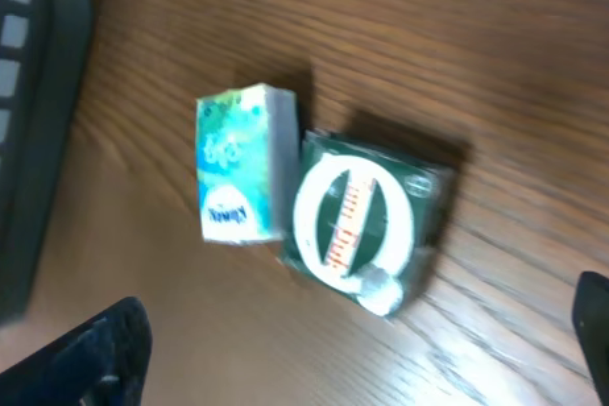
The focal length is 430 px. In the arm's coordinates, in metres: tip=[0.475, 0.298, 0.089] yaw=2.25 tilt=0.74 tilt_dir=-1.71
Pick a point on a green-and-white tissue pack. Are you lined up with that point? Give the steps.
Green-and-white tissue pack: at (248, 127)
Spot straight below the gripper: (470, 269)
Error right in the image ≈ -0.095 m
Error up in the image ≈ 0.062 m
Image right, in the arm's axes = (cos(yaw), sin(yaw)) = (cos(2.25), sin(2.25)) = (-0.628, 0.778)
Image up, in the arm's axes = (-sin(yaw), cos(yaw)) = (-0.778, -0.628)
Move = error right * image right + error up * image up = -0.095 * (-0.628, 0.778) + 0.062 * (-0.778, -0.628) = (0.011, -0.113) m
Goal = tip + move = (0.475, 0.298) + (0.011, -0.113) = (0.486, 0.185) m
Distance to move = sqrt(0.011^2 + (-0.113)^2) = 0.114 m
Lined up (within 0.02 m)? 0.114 >= 0.02, so no
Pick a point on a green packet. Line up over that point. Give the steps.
Green packet: at (371, 194)
Spot straight below the gripper: (470, 269)
Error right in the image ≈ -0.032 m
Error up in the image ≈ 0.030 m
Image right, in the arm's axes = (cos(yaw), sin(yaw)) = (cos(2.25), sin(2.25)) = (-0.628, 0.778)
Image up, in the arm's axes = (-sin(yaw), cos(yaw)) = (-0.778, -0.628)
Move = error right * image right + error up * image up = -0.032 * (-0.628, 0.778) + 0.030 * (-0.778, -0.628) = (-0.003, -0.044) m
Goal = tip + move = (0.475, 0.298) + (-0.003, -0.044) = (0.472, 0.254) m
Distance to move = sqrt((-0.003)^2 + (-0.044)^2) = 0.044 m
Lined up before moving (within 0.02 m)? 0.044 >= 0.02, so no
